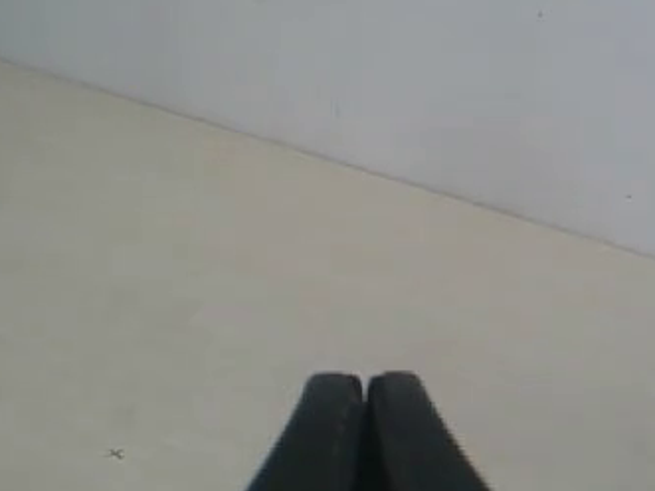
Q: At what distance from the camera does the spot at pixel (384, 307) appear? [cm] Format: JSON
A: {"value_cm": 64.7}
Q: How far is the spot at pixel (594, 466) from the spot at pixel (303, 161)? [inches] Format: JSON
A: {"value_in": 15.4}
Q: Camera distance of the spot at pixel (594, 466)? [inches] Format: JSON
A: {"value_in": 21.0}
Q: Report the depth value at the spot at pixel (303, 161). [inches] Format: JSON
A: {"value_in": 32.7}
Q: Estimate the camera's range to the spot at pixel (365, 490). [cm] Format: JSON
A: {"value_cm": 10.1}
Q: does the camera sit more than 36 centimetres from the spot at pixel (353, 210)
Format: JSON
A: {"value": true}
